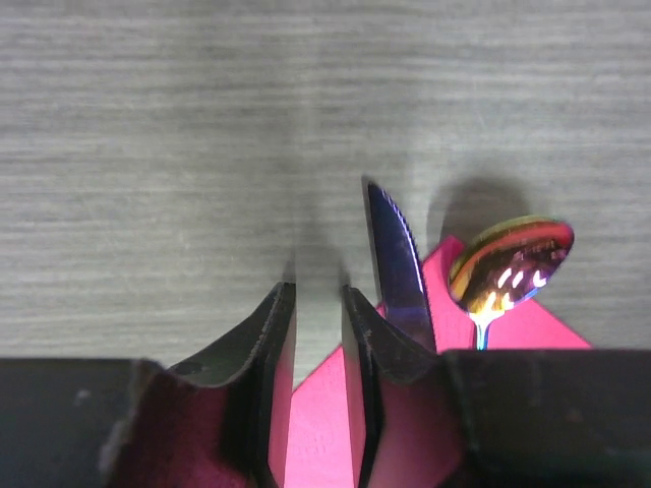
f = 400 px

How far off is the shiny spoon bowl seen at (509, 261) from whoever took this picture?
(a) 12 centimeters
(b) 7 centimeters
a
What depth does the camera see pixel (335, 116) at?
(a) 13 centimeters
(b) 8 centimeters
a
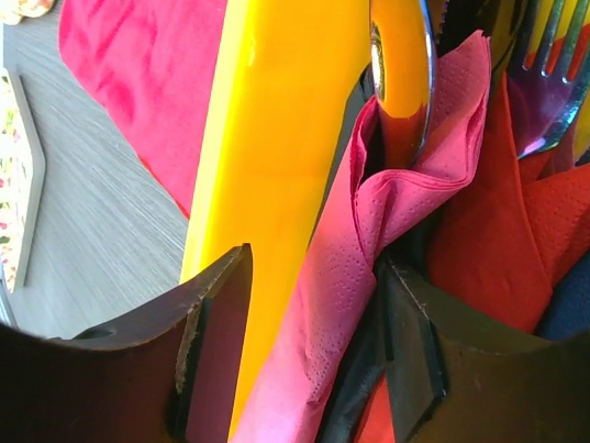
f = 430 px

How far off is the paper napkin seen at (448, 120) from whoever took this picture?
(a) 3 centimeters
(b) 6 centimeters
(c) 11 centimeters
c
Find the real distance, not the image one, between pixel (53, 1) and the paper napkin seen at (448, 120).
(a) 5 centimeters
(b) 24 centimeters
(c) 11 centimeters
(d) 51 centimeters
d
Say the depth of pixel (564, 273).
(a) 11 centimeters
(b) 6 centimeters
a
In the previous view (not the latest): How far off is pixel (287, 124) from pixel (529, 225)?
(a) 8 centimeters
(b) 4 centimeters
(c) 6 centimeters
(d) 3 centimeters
a
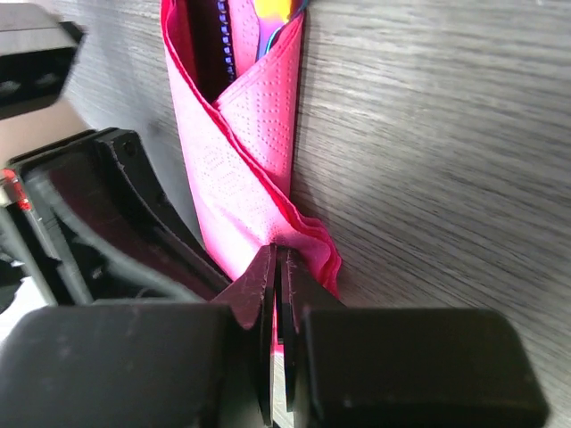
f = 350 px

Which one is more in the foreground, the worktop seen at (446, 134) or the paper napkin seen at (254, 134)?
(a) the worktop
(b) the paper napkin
a
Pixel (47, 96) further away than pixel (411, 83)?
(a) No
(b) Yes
b
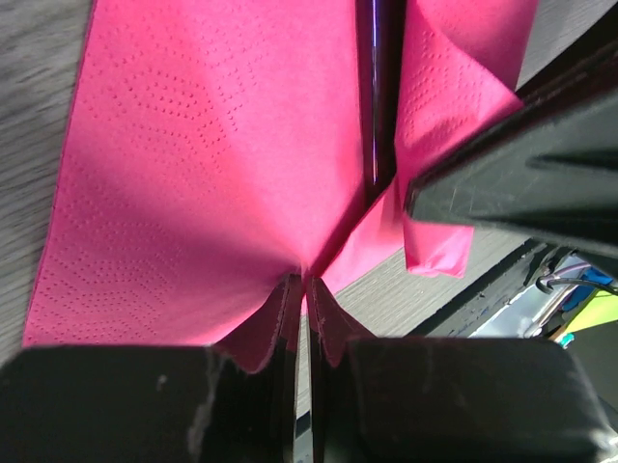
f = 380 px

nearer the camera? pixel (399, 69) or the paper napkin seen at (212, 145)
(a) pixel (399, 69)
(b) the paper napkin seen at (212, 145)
b
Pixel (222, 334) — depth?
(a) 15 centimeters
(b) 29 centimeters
a
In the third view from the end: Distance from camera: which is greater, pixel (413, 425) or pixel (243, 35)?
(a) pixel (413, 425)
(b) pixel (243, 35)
b
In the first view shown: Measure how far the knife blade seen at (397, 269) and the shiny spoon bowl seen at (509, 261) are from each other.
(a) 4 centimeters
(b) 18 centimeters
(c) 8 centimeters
a
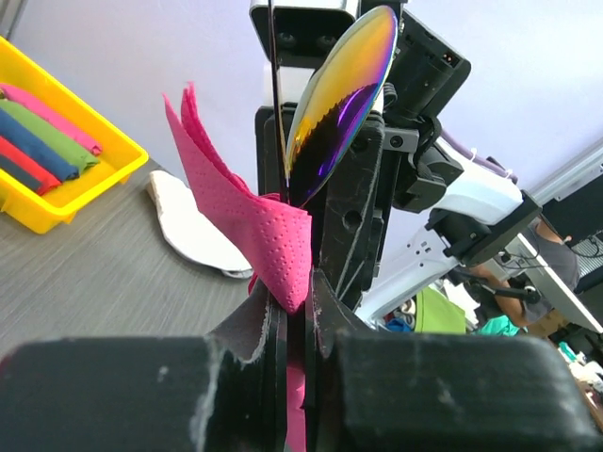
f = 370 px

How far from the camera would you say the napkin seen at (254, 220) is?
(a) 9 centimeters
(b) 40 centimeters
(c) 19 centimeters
a
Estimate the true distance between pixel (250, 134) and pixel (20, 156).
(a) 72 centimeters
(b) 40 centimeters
b
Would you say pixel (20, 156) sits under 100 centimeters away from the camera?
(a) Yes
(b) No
a
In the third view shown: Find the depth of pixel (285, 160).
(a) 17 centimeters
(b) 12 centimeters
b
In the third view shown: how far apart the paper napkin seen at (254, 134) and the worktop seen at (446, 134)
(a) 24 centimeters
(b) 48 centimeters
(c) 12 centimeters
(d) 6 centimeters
d
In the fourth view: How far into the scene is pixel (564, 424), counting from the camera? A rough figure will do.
3 centimeters.
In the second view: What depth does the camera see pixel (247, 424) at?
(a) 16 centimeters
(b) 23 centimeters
a
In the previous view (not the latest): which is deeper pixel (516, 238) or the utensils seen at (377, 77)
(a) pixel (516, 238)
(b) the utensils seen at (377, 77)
a
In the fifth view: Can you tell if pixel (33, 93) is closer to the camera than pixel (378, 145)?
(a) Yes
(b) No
b
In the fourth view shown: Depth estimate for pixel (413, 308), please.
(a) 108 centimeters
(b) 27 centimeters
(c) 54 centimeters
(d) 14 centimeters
b
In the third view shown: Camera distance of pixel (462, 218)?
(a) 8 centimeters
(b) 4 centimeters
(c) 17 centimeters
a
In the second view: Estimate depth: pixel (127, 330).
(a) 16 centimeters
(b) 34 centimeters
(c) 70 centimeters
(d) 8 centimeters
d
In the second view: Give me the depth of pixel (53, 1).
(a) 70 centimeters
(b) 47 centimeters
b
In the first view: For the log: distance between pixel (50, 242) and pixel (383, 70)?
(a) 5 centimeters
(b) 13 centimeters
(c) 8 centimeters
b
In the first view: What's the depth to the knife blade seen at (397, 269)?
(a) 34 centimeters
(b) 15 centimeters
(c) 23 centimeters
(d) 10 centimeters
b
